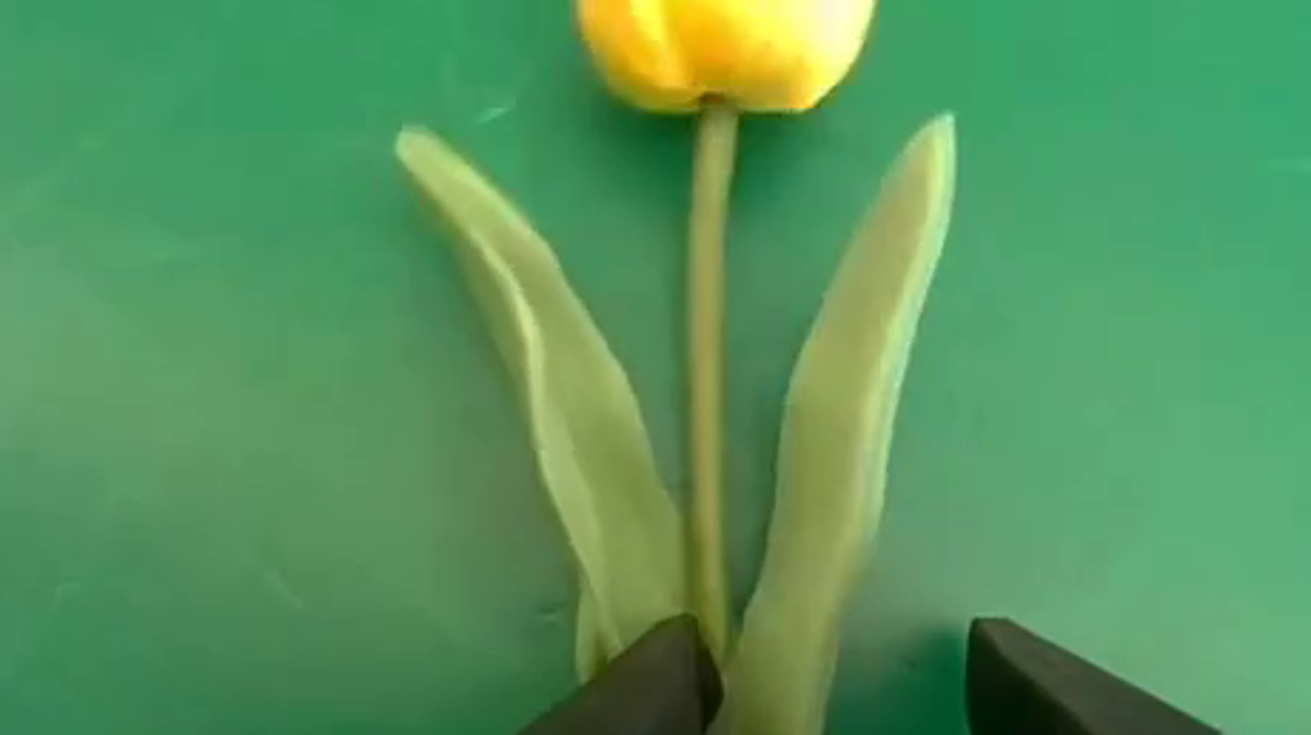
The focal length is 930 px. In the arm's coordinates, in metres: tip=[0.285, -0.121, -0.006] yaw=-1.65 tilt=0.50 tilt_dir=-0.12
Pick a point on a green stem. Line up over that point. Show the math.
Green stem: pixel (716, 146)
Going straight down, the gripper lands at: (828, 663)
Error right in the picture ≈ -0.014 m
Error up in the picture ≈ 0.062 m
Picture right, in the arm's axes = (cos(yaw), sin(yaw)) = (cos(-1.65), sin(-1.65)) = (-0.079, -0.997)
Picture up, in the arm's axes = (-sin(yaw), cos(yaw)) = (0.997, -0.079)
Move = error right × picture right + error up × picture up = -0.014 × (-0.079, -0.997) + 0.062 × (0.997, -0.079) = (0.063, 0.009) m
New position = tip + move = (0.285, -0.121) + (0.063, 0.009) = (0.348, -0.112) m
Distance to move = √(0.063² + 0.009²) = 0.064 m
Lined up already (within 0.02 m)? 0.064 ≥ 0.02, so no
